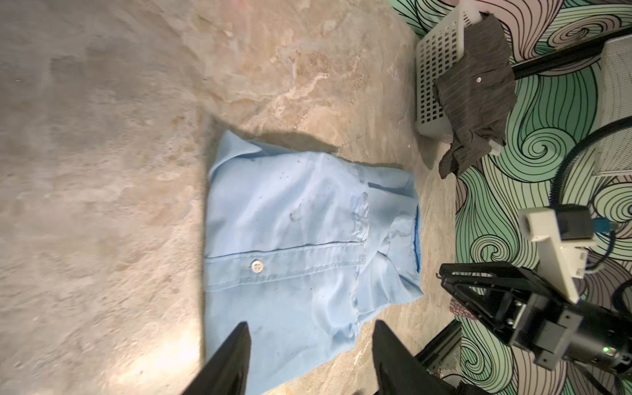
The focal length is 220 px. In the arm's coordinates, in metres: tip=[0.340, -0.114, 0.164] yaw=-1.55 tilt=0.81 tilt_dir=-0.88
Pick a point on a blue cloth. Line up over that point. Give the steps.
Blue cloth: pixel (314, 214)
Going straight down, the gripper lands at: (211, 263)
Offset right in the picture ~ 0.123 m
Offset up in the picture ~ 0.036 m
Picture right, in the arm's axes = (cos(yaw), sin(yaw)) = (cos(-1.55), sin(-1.55)) = (0.021, -1.000)
Picture up, in the arm's axes = (-sin(yaw), cos(yaw)) = (1.000, 0.021)
Move = offset right * picture right + offset up * picture up = 0.123 * (0.021, -1.000) + 0.036 * (1.000, 0.021) = (0.039, -0.122) m
New position = tip + move = (0.340, -0.114) + (0.039, -0.122) = (0.379, -0.236) m
Distance to move = sqrt(0.039**2 + (-0.122)**2) = 0.128 m
Lined up to begin with (within 0.02 m)? 0.128 >= 0.02, so no
